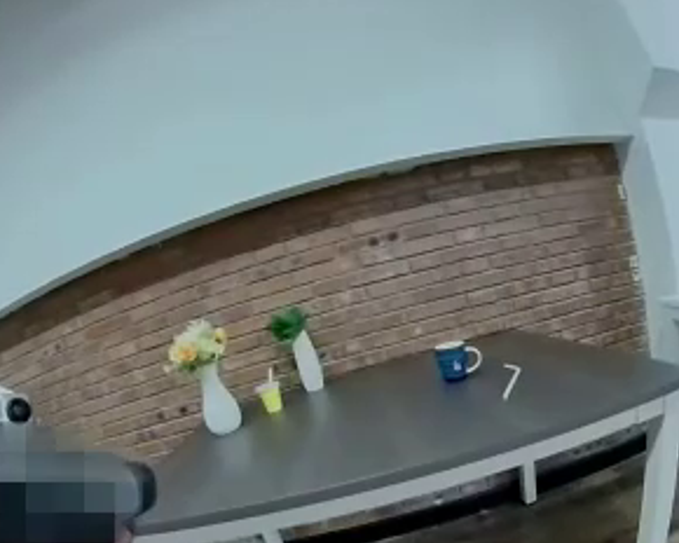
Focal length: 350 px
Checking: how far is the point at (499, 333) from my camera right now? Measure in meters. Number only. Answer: 1.26
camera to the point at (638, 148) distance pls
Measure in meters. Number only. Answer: 1.24
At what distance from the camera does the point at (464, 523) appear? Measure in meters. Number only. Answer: 1.17
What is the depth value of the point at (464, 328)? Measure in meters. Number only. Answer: 1.30
